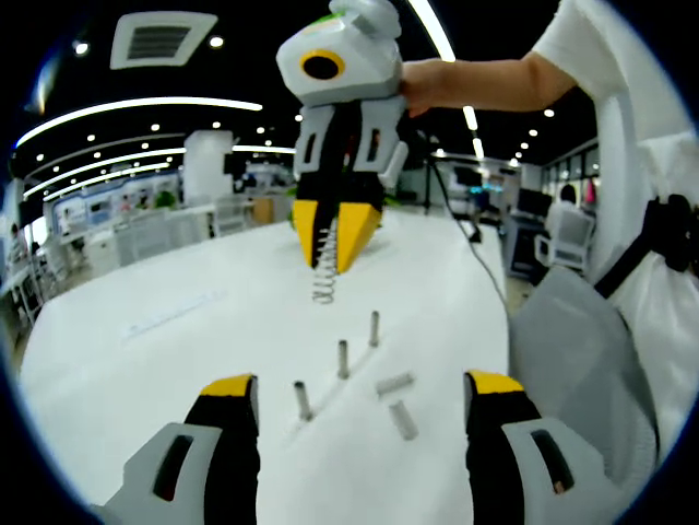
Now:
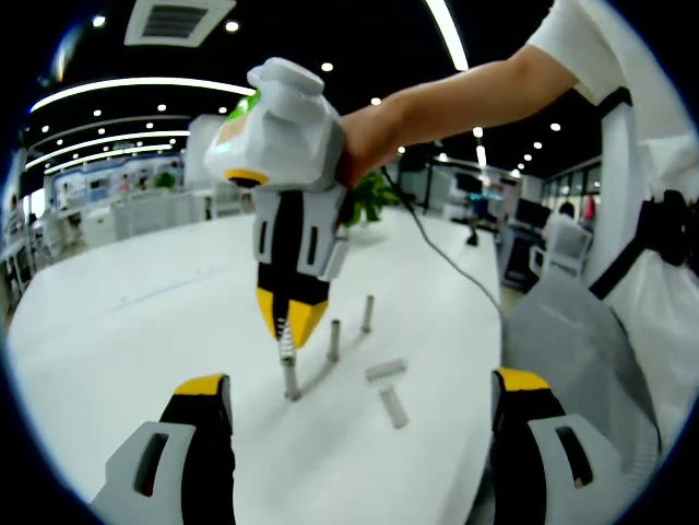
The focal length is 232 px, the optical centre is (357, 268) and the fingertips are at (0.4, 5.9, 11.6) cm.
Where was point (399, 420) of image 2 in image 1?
[408, 433]
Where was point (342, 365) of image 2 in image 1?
[352, 382]
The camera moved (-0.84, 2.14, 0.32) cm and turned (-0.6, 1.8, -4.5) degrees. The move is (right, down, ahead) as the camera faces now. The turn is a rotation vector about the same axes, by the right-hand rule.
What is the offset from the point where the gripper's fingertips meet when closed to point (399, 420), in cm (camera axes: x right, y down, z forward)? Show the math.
Same point in image 1: (408, 433)
Lens distortion: too large to triangulate
Estimated depth: about 19.5 cm
Right of the camera: about 4.3 cm
Down from the camera: about 15.4 cm
From the fingertips = (right, down, depth) - fingertips = (4.3, 15.4, 19.5) - (0.4, 5.9, 11.6) = (3.9, 9.5, 7.9) cm
Is that point where the fingertips would close? no
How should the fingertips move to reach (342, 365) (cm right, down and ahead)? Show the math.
Same point in image 1: (352, 382)
Lens distortion: too large to triangulate
Estimated depth: about 26.7 cm
Right of the camera: about -1.8 cm
Down from the camera: about 12.0 cm
From the fingertips = (right, down, depth) - fingertips = (-1.8, 12.0, 26.7) - (0.4, 5.9, 11.6) = (-2.2, 6.1, 15.1) cm
Is that point where the fingertips would close? no
